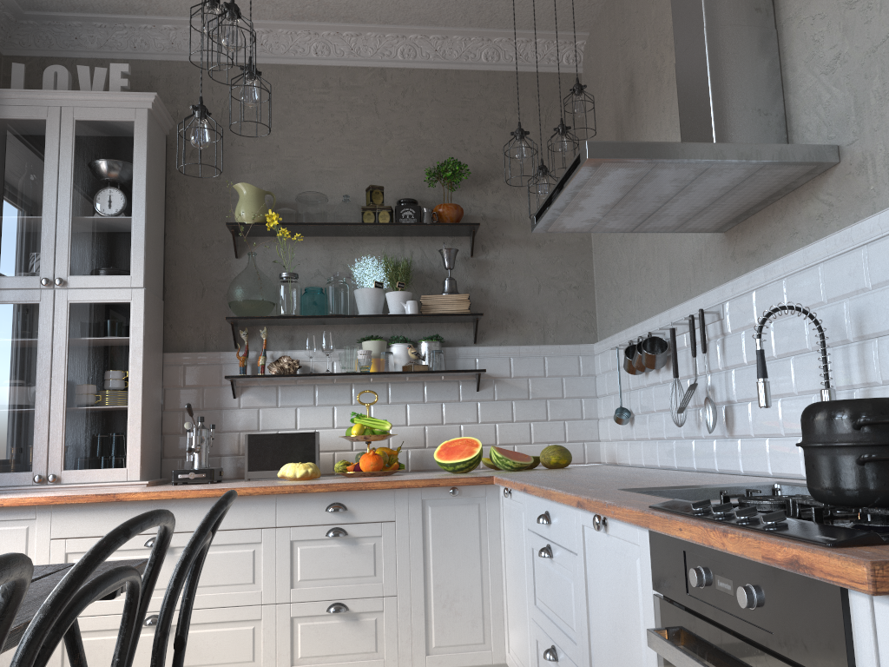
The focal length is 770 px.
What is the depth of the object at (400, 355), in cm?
411.4
